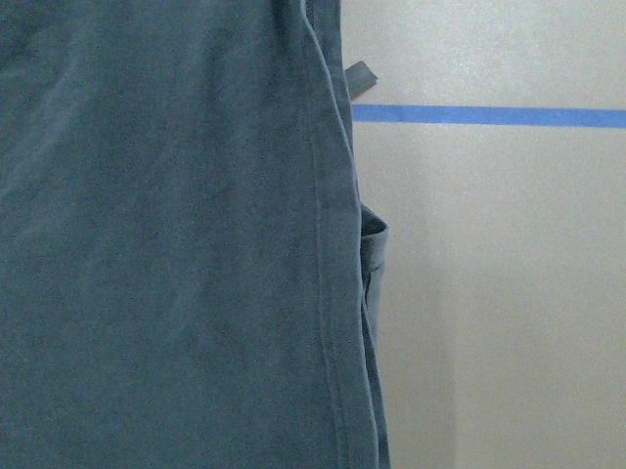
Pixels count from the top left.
- the point at (307, 323) distance from viewpoint (centimetres): 22
- the point at (607, 390) range from camera (centimetres): 22
- the point at (25, 441) depth value (centimetres): 22
- camera-to-point at (448, 183) distance (centimetres): 24
- measured depth of the point at (201, 362) (centimetres): 22
- distance between the point at (260, 133) and the point at (448, 183) (centimetres): 10
- distance from camera to the point at (260, 133) (centimetres): 24
- depth to the point at (417, 252) (centimetres): 23
